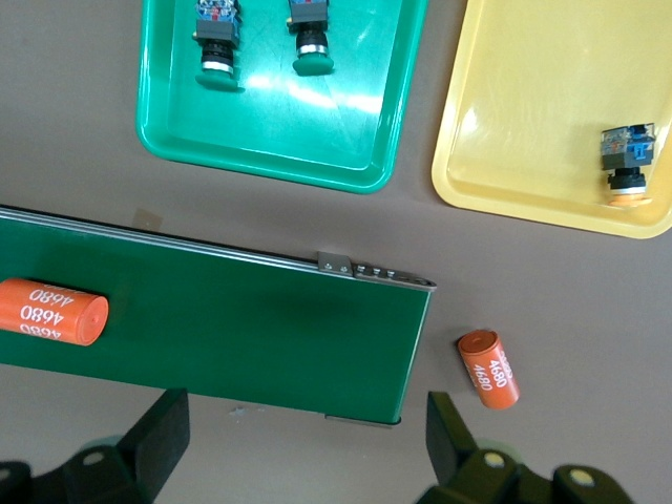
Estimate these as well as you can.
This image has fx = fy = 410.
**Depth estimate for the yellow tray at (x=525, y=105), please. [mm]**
408 mm

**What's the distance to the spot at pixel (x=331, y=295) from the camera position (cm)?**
38.7 cm

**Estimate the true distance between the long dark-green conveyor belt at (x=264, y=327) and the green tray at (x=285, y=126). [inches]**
7.9 in

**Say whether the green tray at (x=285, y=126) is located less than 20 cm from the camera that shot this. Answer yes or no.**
no

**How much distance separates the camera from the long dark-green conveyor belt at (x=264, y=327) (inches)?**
15.5 in

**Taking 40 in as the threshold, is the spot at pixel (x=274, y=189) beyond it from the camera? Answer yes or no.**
no

